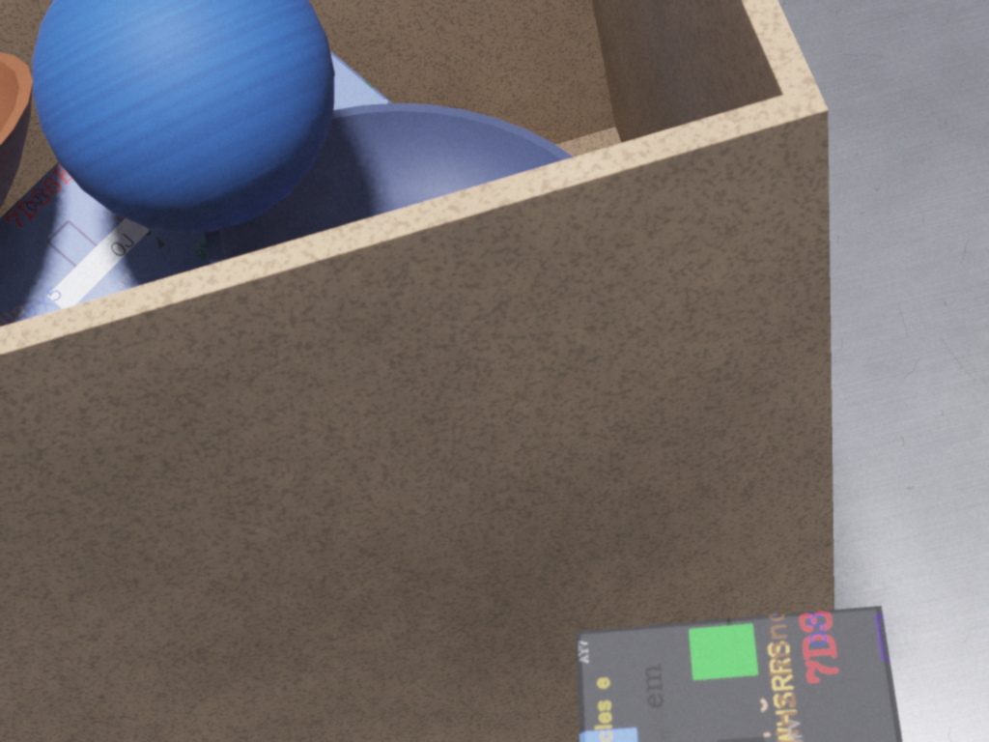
Please determine how far apart the surface at (234, 556) and the surface at (673, 242) are. In centimeters, please.
9.5 cm

What's nearer the camera in this picture, the surface at (131, 528) or the surface at (82, 207)?
The surface at (131, 528)

Does the gap between the lens and the surface at (234, 556) exceed 37 cm?
No

What distance separates the surface at (339, 535) from the camera in centimeters?
26.0 cm

Looking at this photo, would you say the surface at (853, 250) is nearer to the camera than the surface at (83, 71)?
No

